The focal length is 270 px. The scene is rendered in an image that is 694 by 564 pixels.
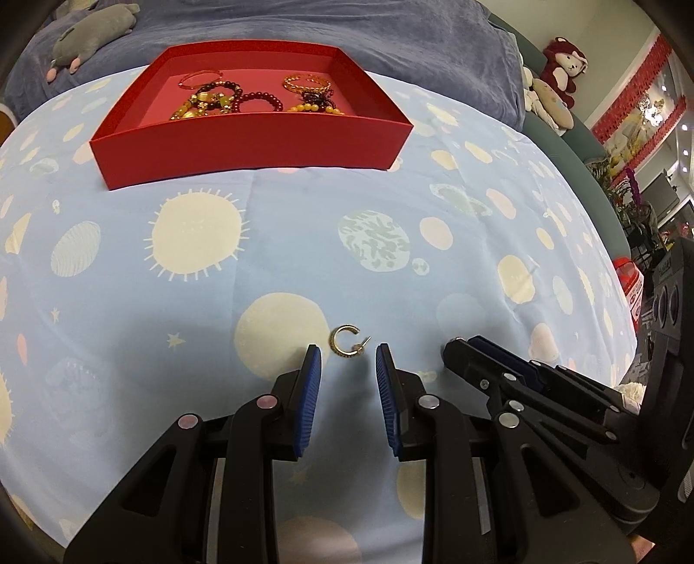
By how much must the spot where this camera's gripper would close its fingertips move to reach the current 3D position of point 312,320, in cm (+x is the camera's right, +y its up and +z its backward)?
(-1.8, 1.4, -1.0)

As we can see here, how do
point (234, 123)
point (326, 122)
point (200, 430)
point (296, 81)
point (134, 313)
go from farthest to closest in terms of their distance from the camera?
point (296, 81) > point (326, 122) > point (234, 123) > point (134, 313) > point (200, 430)

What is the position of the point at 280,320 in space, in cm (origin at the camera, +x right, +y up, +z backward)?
(-3.5, -2.0, -13.6)

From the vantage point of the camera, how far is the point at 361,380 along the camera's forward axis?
0.133m

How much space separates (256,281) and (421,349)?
10.2 centimetres

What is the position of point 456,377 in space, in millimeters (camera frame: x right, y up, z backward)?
(68, -59, -148)

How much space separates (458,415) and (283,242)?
0.428ft

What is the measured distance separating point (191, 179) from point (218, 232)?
2.18 inches

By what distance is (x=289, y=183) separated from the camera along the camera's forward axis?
180 mm

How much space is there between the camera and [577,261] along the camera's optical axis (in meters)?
0.284

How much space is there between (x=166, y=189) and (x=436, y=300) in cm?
20.2

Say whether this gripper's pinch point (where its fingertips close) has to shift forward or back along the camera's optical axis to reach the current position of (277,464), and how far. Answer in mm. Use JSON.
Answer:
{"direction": "back", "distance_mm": 29}

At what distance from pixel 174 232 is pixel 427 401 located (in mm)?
161

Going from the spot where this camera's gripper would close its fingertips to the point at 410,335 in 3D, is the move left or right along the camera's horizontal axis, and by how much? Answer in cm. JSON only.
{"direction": "right", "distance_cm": 3.7}

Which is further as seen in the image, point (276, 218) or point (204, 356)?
point (276, 218)

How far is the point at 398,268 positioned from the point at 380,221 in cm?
3.9

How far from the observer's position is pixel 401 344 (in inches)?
5.85

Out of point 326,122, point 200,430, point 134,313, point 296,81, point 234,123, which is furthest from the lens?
point 296,81

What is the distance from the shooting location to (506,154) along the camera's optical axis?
36.2 cm

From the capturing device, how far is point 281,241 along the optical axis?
15.6 cm

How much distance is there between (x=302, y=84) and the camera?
0.267 meters

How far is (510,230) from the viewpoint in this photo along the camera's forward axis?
24.3 cm

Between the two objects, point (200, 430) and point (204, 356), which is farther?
point (204, 356)

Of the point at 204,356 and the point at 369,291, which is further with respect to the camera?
the point at 369,291

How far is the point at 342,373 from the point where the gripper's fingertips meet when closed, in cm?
1.2

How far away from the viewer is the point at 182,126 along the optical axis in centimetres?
12.1

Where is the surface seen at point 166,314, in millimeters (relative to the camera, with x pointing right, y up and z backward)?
(-95, -17, -116)
